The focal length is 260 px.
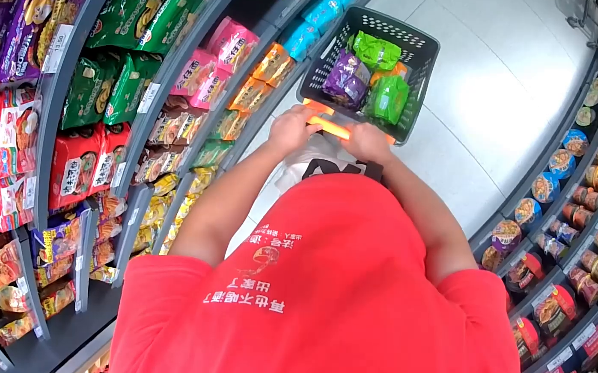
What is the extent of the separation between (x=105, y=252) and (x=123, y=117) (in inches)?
32.38

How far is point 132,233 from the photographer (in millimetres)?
1018

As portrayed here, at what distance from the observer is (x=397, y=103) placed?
38.13 inches

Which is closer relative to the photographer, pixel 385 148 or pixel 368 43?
pixel 385 148

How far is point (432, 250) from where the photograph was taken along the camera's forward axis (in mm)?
389

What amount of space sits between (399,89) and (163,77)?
2.722ft

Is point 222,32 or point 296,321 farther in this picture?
point 222,32

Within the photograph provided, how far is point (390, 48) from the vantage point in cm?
91.9

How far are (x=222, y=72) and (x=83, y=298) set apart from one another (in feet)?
4.09

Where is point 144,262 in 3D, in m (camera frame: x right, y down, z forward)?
(-0.187, 0.088, 0.268)

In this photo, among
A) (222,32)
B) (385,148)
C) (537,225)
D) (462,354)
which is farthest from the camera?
(537,225)

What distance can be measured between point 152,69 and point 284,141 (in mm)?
462

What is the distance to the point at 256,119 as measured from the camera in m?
1.37

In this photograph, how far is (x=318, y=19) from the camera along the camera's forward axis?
1027 mm

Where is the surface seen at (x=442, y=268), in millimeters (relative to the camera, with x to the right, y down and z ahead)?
(207, 114, 325)

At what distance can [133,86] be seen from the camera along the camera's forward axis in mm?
556

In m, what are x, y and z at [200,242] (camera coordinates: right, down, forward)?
(-0.135, 0.075, 0.337)

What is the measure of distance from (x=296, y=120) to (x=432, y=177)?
1046 millimetres

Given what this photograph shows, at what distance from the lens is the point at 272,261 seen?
275 millimetres

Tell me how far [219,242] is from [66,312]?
1.35m

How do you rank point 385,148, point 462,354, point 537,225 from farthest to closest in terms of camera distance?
point 537,225 > point 385,148 > point 462,354

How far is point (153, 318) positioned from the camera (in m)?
0.20

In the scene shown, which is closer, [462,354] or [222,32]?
[462,354]
